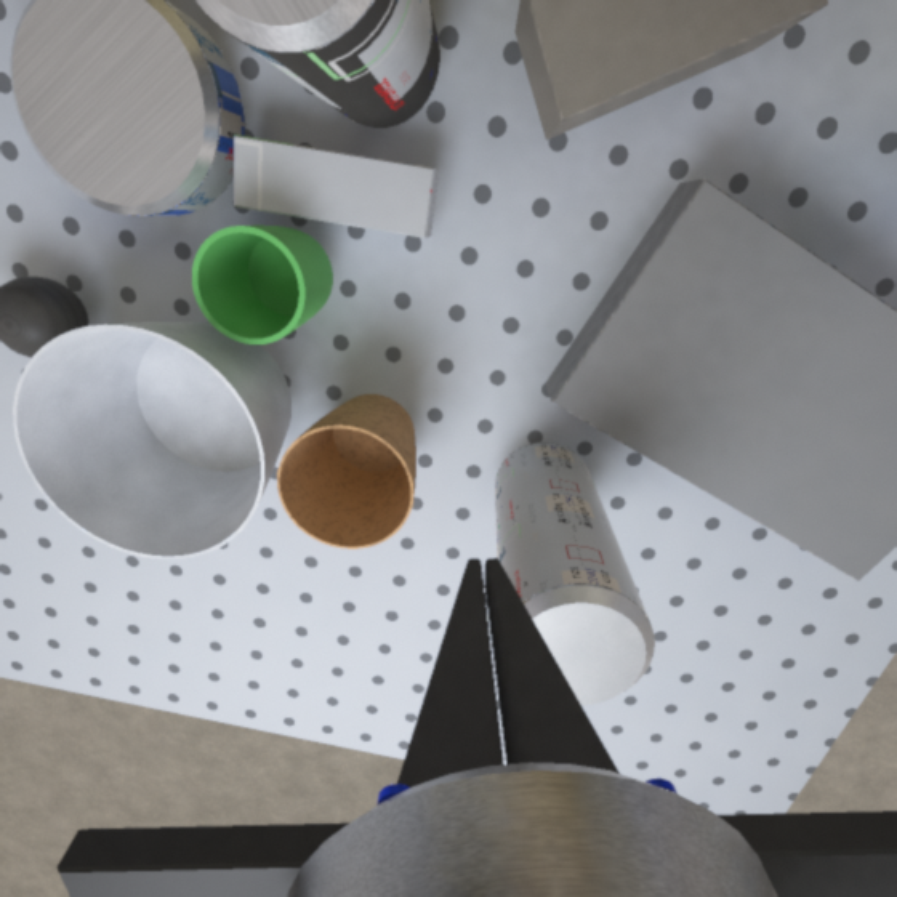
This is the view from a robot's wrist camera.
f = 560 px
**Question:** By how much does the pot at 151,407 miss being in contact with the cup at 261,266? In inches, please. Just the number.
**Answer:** 0.3

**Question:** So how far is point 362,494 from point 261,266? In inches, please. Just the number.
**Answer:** 4.9

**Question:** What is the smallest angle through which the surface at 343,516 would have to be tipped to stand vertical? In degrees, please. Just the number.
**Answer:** 5

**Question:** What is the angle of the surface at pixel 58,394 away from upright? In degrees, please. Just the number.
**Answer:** 9

